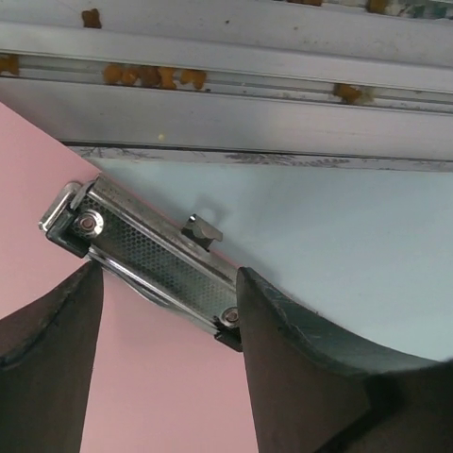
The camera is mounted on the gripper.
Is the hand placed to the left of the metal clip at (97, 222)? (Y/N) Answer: N.
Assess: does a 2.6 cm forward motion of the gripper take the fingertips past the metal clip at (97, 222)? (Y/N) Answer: Y.
